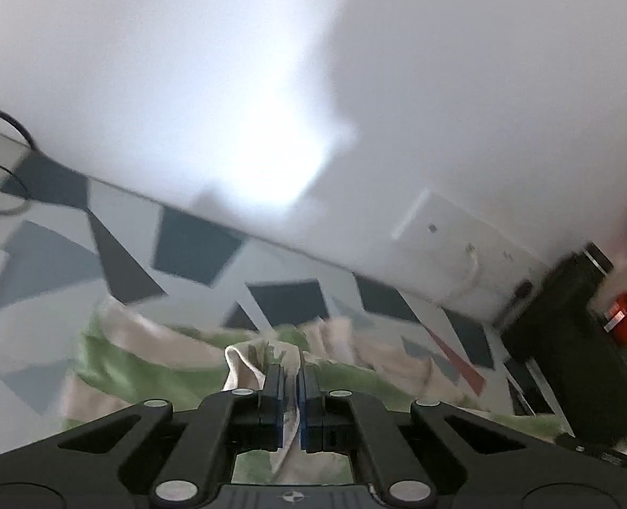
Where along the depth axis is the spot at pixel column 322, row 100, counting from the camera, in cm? It's roughly 43.3 centimeters from the lens.
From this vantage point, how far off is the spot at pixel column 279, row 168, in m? About 0.471 meters.
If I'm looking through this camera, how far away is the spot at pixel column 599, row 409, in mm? It's roughly 561 millimeters from the lens.
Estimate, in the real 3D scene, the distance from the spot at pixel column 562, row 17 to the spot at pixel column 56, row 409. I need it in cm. It's about 69.3 centimeters.
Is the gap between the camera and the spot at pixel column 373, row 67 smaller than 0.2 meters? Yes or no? no
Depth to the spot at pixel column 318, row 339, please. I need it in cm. It's 39.5 centimeters away.
